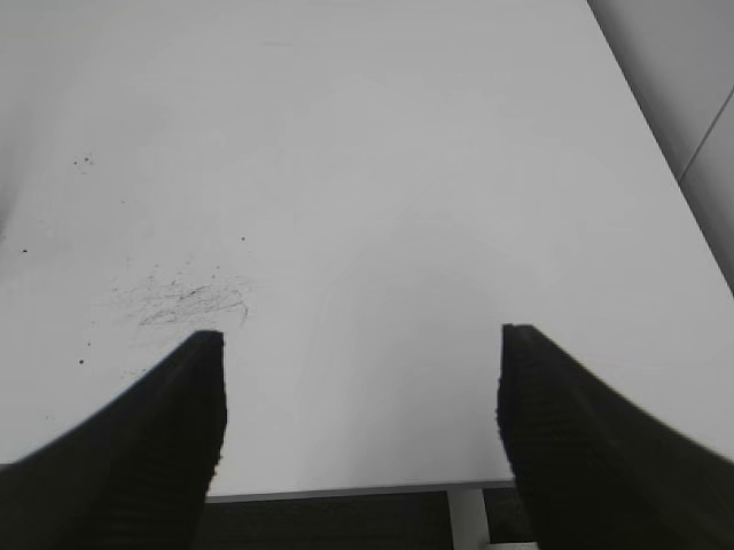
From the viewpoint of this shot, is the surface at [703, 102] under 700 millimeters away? Yes
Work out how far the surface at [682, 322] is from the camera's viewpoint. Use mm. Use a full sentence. The distance from the camera to the surface at [682, 322] is 383 millimeters.
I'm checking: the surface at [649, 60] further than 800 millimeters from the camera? No
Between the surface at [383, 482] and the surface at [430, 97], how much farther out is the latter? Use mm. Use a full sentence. Along the optical axis, the surface at [430, 97] is offset behind the surface at [383, 482] by 197 millimeters.
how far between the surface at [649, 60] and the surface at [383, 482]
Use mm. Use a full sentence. Measured point to point, the surface at [649, 60] and the surface at [383, 482] are 458 millimeters apart.
